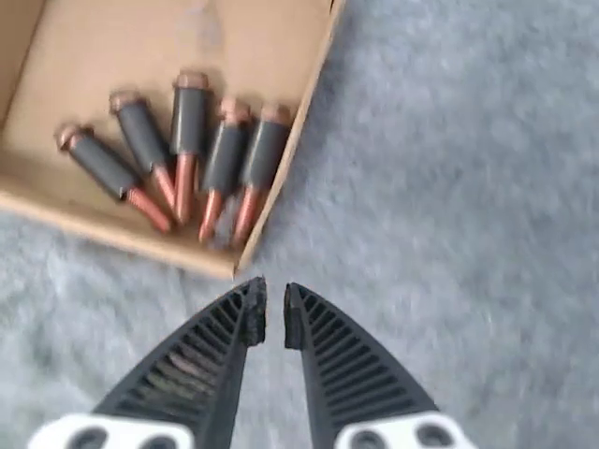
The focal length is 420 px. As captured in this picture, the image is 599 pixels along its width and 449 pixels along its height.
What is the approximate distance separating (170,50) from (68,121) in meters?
0.07

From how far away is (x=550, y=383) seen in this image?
21.4 centimetres

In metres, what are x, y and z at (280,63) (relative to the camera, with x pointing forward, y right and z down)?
(0.234, -0.016, -0.090)

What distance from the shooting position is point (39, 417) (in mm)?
220

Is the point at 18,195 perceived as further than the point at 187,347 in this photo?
Yes

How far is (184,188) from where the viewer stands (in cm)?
21.3

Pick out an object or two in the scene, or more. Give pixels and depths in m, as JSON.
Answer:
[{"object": "matt cardboard box", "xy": [112, 47], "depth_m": 0.236}]

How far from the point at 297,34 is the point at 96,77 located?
113mm

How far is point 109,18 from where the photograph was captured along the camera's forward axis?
0.777ft

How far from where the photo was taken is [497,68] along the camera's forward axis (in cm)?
23.0

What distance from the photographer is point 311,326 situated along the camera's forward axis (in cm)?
11.3

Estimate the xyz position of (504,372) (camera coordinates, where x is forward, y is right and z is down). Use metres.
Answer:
(0.215, 0.099, 0.075)

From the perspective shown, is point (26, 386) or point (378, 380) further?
point (26, 386)

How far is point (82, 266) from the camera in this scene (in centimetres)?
22.6

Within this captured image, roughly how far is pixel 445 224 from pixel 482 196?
2.4cm

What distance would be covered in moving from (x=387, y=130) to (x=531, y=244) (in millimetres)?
95

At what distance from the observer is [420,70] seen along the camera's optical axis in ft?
0.76
